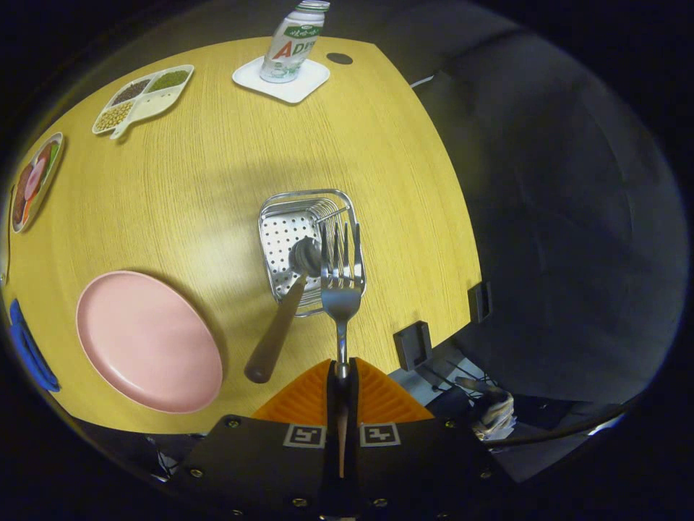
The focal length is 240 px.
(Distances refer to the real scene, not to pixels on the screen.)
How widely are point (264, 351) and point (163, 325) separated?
0.19 meters

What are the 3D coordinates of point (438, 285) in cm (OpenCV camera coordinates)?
(14.8, 4.5, 36.1)

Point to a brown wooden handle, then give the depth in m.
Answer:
(277, 330), 0.128 m

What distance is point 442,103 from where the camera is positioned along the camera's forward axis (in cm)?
55.6

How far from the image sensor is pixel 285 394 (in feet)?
0.30

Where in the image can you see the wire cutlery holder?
(291,206)

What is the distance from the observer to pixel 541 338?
617mm

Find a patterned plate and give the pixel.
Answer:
(35, 181)

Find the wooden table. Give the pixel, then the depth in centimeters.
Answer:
(203, 181), 22.9 centimeters

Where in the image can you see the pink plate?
(147,340)

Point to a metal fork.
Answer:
(340,278)

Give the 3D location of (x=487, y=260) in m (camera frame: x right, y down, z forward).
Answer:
(0.515, -0.007, 0.763)

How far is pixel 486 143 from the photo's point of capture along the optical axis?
530mm

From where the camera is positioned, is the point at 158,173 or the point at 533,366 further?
the point at 533,366

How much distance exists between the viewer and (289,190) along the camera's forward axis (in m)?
0.27

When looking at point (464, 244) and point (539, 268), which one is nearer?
point (464, 244)

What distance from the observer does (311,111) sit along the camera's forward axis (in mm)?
284

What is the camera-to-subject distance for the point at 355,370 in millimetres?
118

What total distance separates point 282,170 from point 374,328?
267 mm

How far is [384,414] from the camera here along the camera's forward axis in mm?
76

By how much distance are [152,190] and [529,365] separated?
1.27 meters

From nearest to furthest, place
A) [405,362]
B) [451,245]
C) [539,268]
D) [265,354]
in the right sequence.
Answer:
1. [265,354]
2. [405,362]
3. [451,245]
4. [539,268]

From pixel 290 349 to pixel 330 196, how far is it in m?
0.22
